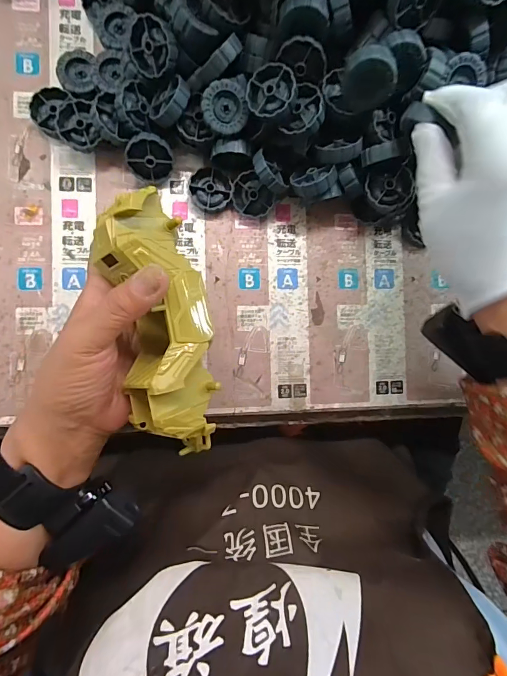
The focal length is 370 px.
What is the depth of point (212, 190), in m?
0.337
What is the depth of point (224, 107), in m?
0.297
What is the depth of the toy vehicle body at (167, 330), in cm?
25.0
